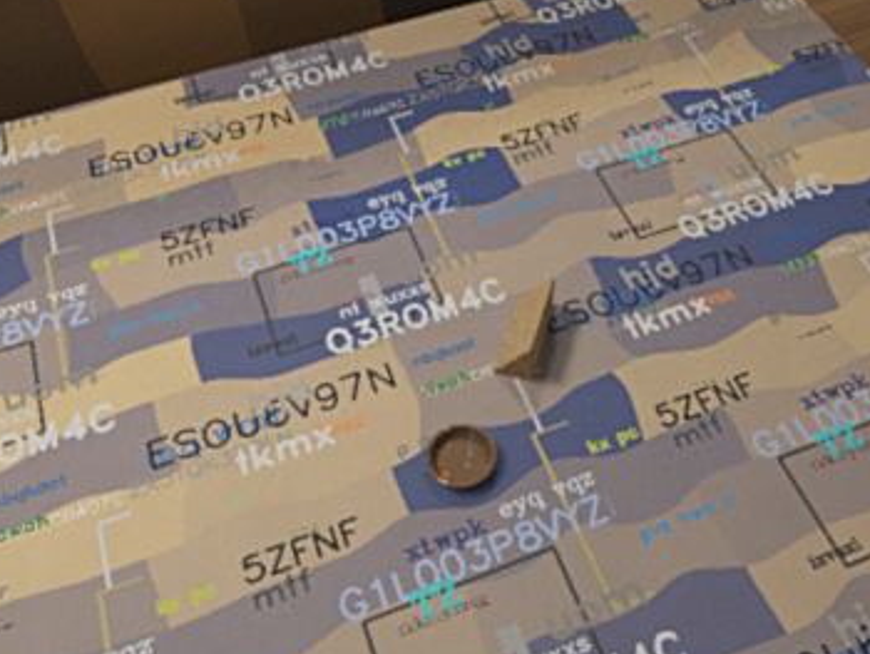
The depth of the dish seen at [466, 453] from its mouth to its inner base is 1.0 cm.
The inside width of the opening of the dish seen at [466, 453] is 4.8 cm.
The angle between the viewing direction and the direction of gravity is 36 degrees.
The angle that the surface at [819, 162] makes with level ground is 0 degrees.
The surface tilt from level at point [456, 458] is 1 degree.
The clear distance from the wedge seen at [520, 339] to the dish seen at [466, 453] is 6.0 cm.
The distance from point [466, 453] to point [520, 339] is 10.5 cm.
